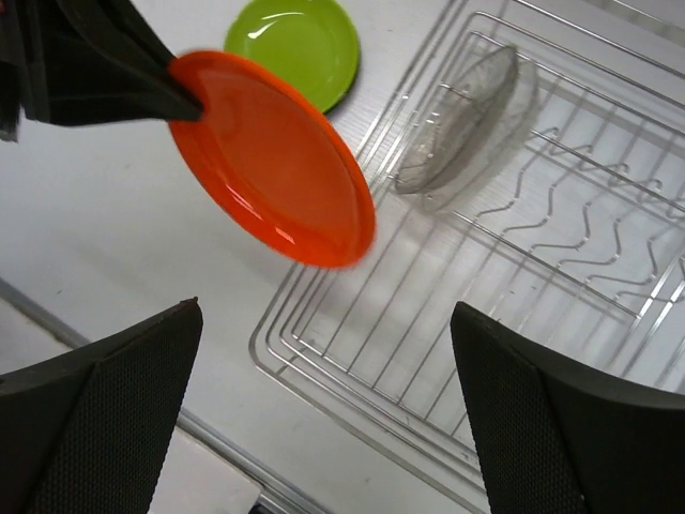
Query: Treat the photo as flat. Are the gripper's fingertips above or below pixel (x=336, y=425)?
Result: Above
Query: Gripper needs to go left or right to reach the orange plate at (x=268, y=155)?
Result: Left
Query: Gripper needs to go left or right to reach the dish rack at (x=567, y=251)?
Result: Right
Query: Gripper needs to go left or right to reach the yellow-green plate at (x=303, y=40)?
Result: Left
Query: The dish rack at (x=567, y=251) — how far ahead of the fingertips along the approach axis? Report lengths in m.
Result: Around 0.198 m
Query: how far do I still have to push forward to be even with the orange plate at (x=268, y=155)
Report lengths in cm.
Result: Around 15.7 cm
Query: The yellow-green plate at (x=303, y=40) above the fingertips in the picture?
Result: Yes
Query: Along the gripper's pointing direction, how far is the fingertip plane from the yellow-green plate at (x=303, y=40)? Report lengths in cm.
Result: Around 40.7 cm
